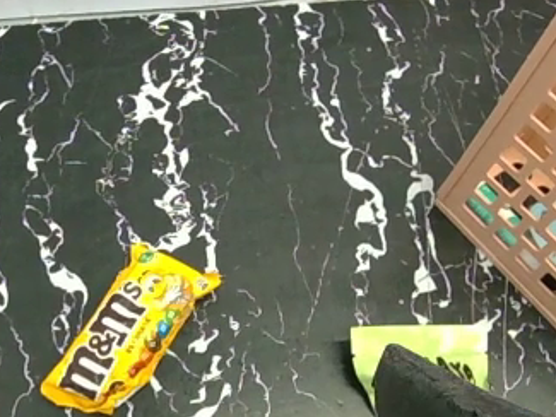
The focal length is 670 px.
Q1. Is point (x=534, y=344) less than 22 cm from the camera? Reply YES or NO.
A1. NO.

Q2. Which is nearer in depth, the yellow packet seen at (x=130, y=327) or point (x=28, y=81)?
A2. The yellow packet seen at (x=130, y=327).

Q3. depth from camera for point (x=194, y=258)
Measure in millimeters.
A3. 462 mm.

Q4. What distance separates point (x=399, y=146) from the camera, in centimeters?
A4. 52.3 cm.

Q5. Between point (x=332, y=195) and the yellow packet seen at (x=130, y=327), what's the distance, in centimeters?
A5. 17.8 cm.

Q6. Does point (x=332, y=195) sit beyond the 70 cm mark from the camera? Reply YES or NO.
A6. NO.

